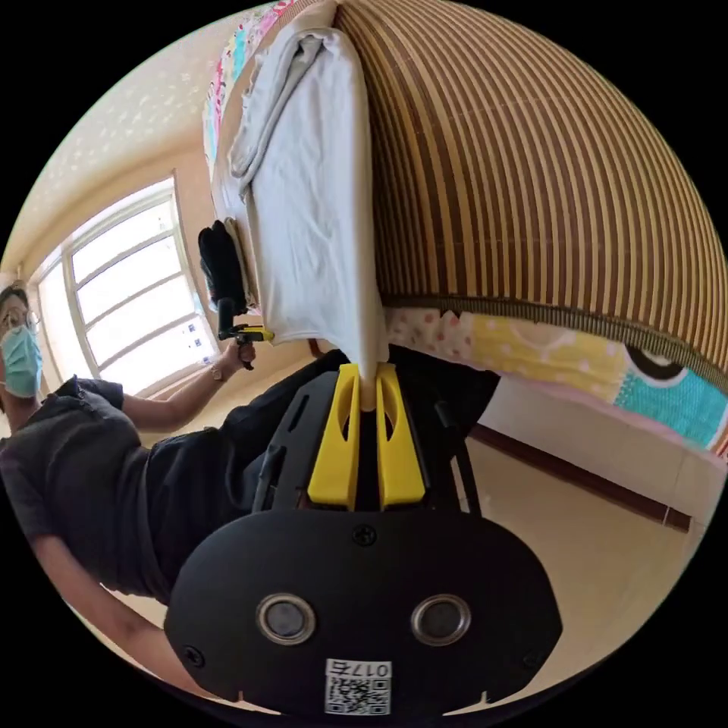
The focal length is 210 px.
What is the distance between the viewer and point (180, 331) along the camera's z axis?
161.5 centimetres

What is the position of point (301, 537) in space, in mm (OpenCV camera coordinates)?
(-16, 42, 43)

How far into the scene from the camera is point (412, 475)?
0.066 meters

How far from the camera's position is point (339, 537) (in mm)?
44

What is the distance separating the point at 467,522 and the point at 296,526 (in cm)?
4.6

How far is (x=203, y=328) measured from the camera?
174.4 cm

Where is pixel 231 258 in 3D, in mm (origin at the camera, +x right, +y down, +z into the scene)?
(-561, -485, 714)

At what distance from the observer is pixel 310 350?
91.14 inches

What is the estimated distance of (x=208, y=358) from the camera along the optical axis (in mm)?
1851

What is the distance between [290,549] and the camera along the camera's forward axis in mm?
40

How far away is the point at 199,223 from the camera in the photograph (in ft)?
4.068

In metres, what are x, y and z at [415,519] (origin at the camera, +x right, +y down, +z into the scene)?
(0.013, 0.038, 0.047)

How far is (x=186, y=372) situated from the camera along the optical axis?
69.07 inches

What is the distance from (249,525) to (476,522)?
0.205ft
